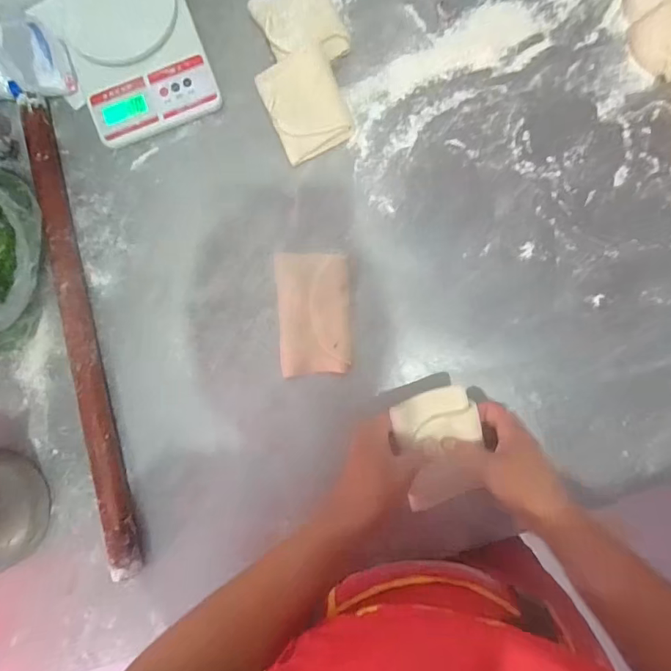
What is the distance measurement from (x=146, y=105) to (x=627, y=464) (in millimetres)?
685

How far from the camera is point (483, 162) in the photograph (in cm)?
53.8

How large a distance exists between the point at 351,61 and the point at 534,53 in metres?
0.22

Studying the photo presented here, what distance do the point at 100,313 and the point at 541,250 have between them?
519 millimetres

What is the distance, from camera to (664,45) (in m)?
0.53

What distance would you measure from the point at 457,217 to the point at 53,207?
1.546ft

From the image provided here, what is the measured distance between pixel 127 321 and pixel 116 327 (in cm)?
1.4

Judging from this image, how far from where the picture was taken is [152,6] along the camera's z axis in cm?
52.9

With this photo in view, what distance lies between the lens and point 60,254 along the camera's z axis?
19.70 inches

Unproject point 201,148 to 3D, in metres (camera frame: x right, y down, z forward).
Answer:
(-0.163, -0.226, 0.540)

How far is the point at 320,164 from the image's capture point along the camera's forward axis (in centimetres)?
53.7

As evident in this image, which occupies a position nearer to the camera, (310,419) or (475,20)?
(310,419)

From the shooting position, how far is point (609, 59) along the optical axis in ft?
1.79

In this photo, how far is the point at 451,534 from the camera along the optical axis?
523 millimetres

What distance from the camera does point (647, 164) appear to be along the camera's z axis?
53.2cm

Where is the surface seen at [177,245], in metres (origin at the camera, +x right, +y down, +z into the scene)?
(-0.188, -0.107, 0.527)

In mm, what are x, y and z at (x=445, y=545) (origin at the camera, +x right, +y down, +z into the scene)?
(127, 243, 520)

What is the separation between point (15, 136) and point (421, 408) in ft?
1.93

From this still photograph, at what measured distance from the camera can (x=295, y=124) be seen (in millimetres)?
526
